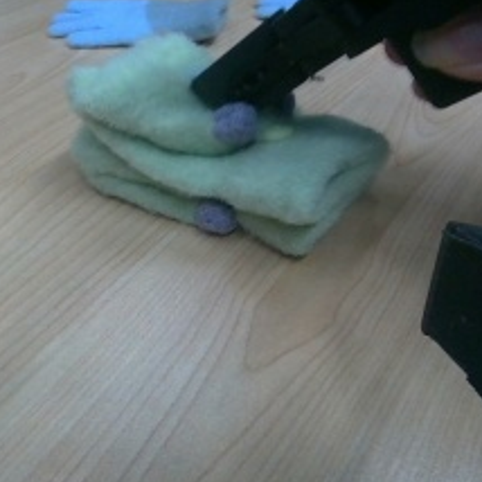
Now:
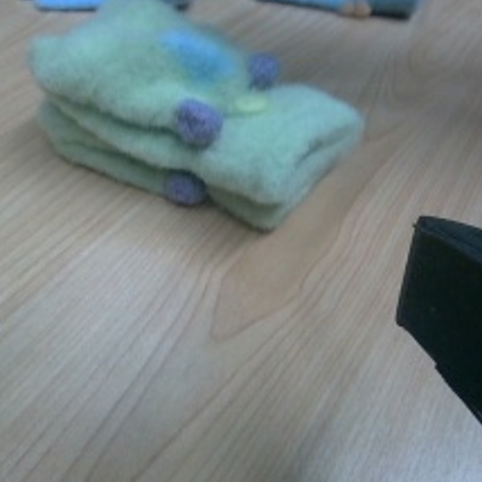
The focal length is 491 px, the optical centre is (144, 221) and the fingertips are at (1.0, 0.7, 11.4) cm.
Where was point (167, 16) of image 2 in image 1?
[197, 48]
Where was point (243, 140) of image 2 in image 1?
[271, 163]
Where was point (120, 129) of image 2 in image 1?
[152, 156]
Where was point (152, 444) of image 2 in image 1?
[187, 476]
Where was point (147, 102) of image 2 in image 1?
[178, 130]
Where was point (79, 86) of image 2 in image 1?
[119, 110]
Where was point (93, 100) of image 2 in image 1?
[131, 123]
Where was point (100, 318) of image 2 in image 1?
[133, 349]
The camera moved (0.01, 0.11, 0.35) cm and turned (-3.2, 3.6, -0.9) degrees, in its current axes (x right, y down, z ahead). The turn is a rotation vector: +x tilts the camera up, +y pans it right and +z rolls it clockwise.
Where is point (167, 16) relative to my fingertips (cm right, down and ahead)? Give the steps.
In image 1: (197, 48)
Lens distortion: small
Without the rotation = (197, 48) rotated by (3.2, -3.6, 0.9) degrees = (170, 18)
Parallax in x = 170 - 167 = 3 px, too small to triangulate
Depth ≈ 18.4 cm
Right of the camera = (x - centre x) * depth / focal length = (167 - 144) * 18.4 / 491 = 0.9 cm
Down from the camera = (y - centre y) * depth / focal length = (16 - 221) * 18.4 / 491 = -7.7 cm
Offset = (right, down, depth) - fingertips = (0.9, -7.7, 18.4) - (1.0, 0.7, 11.4) = (-0.1, -8.4, 7.0) cm
Between the fingers? no
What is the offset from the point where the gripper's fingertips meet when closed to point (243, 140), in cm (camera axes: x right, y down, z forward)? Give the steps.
In image 1: (271, 163)
Lens distortion: small
Without the rotation = (271, 163) rotated by (3.2, -3.6, 0.9) degrees = (241, 138)
Parallax in x = 241 - 243 = -2 px, too small to triangulate
Depth ≈ 16.2 cm
Right of the camera = (x - centre x) * depth / focal length = (243 - 144) * 16.2 / 491 = 3.3 cm
Down from the camera = (y - centre y) * depth / focal length = (140 - 221) * 16.2 / 491 = -2.7 cm
Offset = (right, down, depth) - fingertips = (3.3, -2.7, 16.2) - (1.0, 0.7, 11.4) = (2.3, -3.4, 4.8) cm
Between the fingers? no
